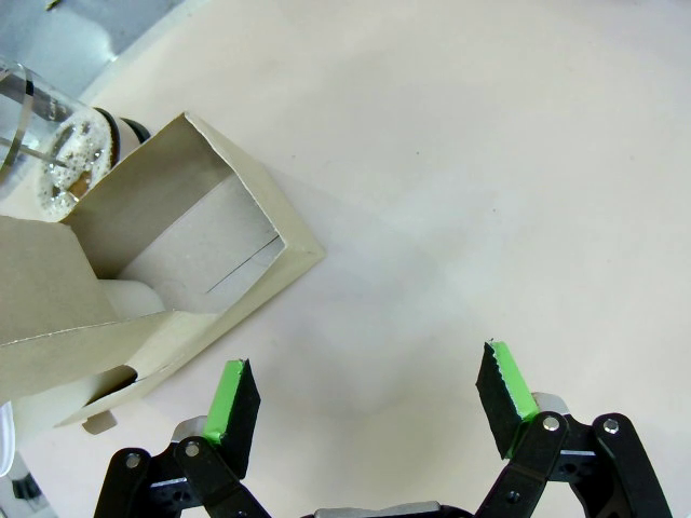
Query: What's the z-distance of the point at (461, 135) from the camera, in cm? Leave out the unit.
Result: 23.7
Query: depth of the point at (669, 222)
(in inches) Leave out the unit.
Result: 8.3
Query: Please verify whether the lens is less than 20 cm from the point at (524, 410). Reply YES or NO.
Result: YES
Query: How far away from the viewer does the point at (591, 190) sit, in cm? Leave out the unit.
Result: 22.3
